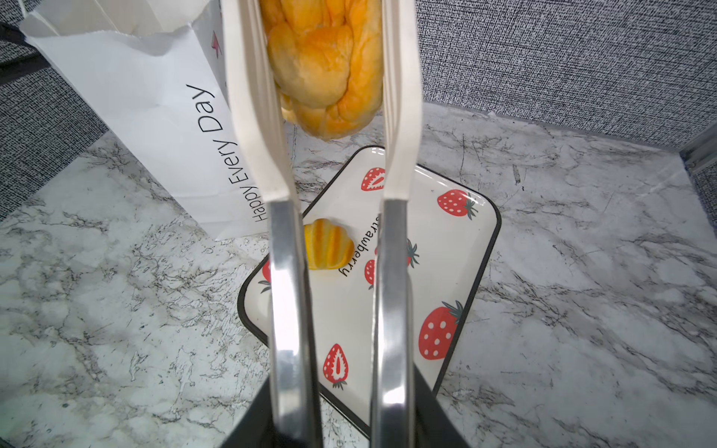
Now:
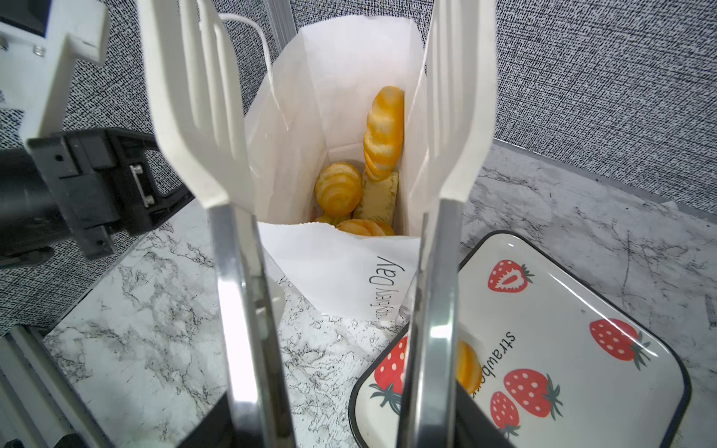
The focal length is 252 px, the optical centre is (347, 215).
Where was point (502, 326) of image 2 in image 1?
[372, 214]
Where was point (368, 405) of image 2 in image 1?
[258, 298]
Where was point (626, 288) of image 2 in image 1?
[462, 170]
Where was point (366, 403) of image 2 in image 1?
[256, 297]
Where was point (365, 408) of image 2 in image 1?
[255, 301]
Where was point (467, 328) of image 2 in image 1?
[344, 221]
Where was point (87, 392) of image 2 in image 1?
out of view
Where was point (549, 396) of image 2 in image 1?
[409, 253]
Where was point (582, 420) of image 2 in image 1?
[433, 262]
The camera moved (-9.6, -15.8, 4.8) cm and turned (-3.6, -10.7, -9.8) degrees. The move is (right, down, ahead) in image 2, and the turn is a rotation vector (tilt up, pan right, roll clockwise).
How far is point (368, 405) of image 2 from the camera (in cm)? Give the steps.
Match in image 1: (258, 298)
Lens distortion: small, but non-square pixels can throw off triangulation
Depth ≈ 32.0 cm
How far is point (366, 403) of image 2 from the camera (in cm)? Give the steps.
Match in image 1: (256, 297)
Lens distortion: small, but non-square pixels can throw off triangulation
Depth ≈ 32.0 cm
